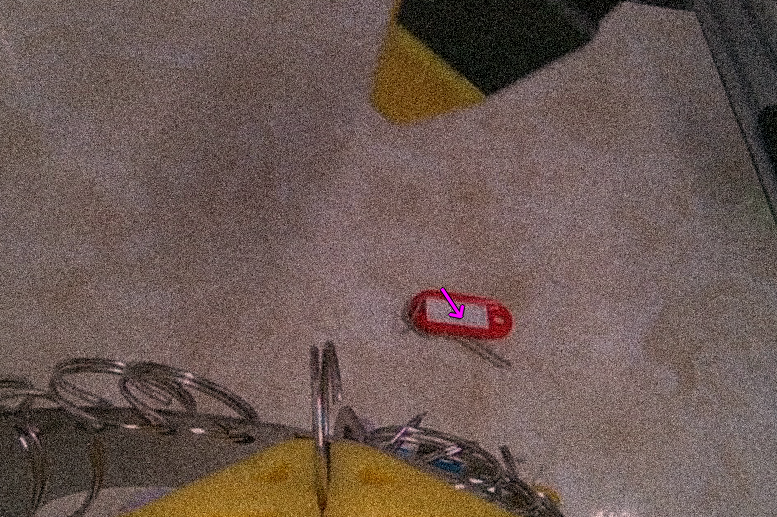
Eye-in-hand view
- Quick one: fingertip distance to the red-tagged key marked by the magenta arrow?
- 21.9 centimeters
